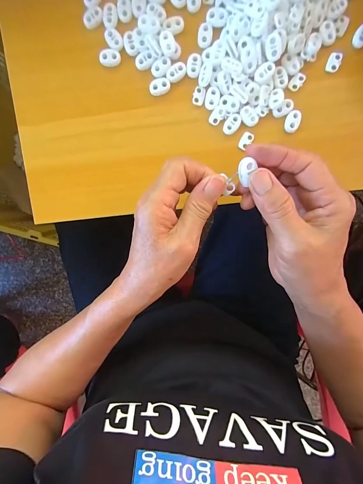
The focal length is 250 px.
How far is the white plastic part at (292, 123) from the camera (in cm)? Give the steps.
Edge pixels: (296, 109), (289, 133)
Actual size ≈ 2.7 cm
Size in the image = sqrt((296 - 289)^2 + (133 - 109)^2) = 25 px
Depth = focal length * actual size / size in the image = 250 * 2.7 / 25 = 27.0 cm
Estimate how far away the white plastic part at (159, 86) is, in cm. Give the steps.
Edge pixels: (149, 86), (170, 86)
Actual size ≈ 2.4 cm
Size in the image = 170 - 149 = 21 px
Depth = focal length * actual size / size in the image = 250 * 2.4 / 21 = 28.6 cm
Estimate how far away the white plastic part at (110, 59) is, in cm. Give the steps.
Edge pixels: (98, 57), (121, 57)
Actual size ≈ 2.4 cm
Size in the image = 121 - 98 = 23 px
Depth = focal length * actual size / size in the image = 250 * 2.4 / 23 = 26.1 cm
